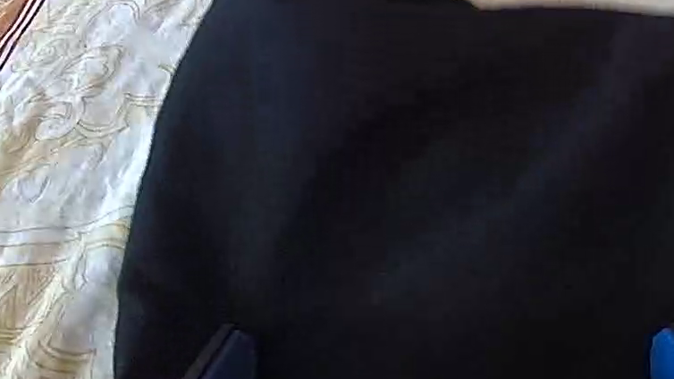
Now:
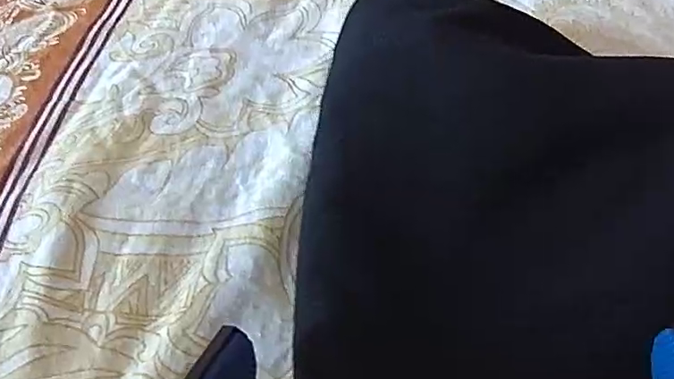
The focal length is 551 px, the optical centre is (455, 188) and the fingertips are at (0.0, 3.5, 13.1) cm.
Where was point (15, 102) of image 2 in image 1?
out of view
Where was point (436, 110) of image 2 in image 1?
[282, 73]
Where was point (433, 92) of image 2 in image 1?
[282, 54]
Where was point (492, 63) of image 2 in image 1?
[346, 19]
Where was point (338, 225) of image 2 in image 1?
[162, 220]
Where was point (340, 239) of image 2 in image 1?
[163, 235]
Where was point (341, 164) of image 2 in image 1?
[175, 151]
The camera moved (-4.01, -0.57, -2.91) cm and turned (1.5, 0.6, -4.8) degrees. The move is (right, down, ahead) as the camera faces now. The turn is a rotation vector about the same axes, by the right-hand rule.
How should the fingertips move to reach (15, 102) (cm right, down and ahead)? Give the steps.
In image 1: out of view, so can't triangulate
Depth by eye ≈ 18.8 cm
Right of the camera ≈ -20.0 cm
Down from the camera ≈ -3.9 cm
From the fingertips = (right, down, depth) - fingertips = (-20.0, -3.9, 18.8) - (0.0, 3.5, 13.1) = (-20.0, -7.4, 5.7) cm
Between the fingers? no
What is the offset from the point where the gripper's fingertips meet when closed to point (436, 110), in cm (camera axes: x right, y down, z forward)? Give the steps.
In image 1: (282, 73)
Lens distortion: small
Corrected for the turn = (282, 73) rotated by (-1.5, -0.6, 4.8) degrees = (286, 73)
Shift in x = 286 - 436 = -150 px
Pixels from centre = 286 - 455 = -169 px
Depth = (focal length * move right - pixels from centre * move ahead) / shift = (551 * (-4.01) - (-169) * (-2.91)) / (-150) = (-2209.51 - 491.79) / (-150) = -2701.3 / (-150) = 18.0 cm
Right of the camera = (x - centre x) * depth / focal length = (436 - 455) * 18.0 / 551 = -0.6 cm
Down from the camera = (y - centre y) * depth / focal length = (110 - 188) * 18.0 / 551 = -2.5 cm
From the fingertips = (right, down, depth) - fingertips = (-0.6, -2.5, 18.0) - (0.0, 3.5, 13.1) = (-0.6, -6.0, 4.9) cm
Between the fingers? no
